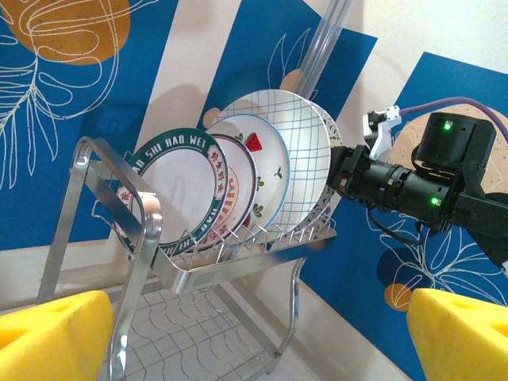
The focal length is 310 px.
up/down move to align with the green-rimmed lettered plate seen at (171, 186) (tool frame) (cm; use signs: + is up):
-10.3
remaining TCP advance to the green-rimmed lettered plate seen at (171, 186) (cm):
30.6
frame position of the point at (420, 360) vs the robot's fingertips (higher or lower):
lower
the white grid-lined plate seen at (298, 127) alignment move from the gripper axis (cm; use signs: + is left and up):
[-6.1, -4.7]
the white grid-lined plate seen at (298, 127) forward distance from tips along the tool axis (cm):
39.7
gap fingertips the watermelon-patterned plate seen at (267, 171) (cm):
36.4
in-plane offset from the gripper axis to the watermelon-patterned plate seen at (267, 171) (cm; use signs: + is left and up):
[-1.4, -9.9]
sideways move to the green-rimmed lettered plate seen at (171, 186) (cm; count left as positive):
+11.5
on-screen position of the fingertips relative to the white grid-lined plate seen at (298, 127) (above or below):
below
